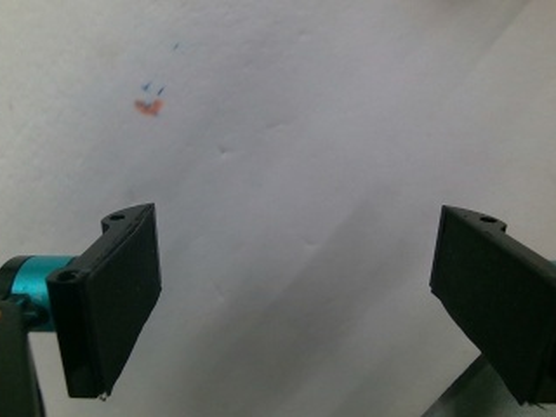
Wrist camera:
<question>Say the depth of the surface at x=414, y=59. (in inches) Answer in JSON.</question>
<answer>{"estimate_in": 5.2}</answer>
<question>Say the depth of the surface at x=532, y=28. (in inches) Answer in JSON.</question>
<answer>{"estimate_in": 5.2}</answer>
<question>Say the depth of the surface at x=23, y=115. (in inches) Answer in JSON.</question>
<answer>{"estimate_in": 5.2}</answer>
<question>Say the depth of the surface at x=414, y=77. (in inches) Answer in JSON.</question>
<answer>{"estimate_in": 5.2}</answer>
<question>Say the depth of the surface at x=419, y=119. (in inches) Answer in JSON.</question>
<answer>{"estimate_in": 5.2}</answer>
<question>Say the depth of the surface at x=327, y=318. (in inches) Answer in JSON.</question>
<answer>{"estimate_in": 5.4}</answer>
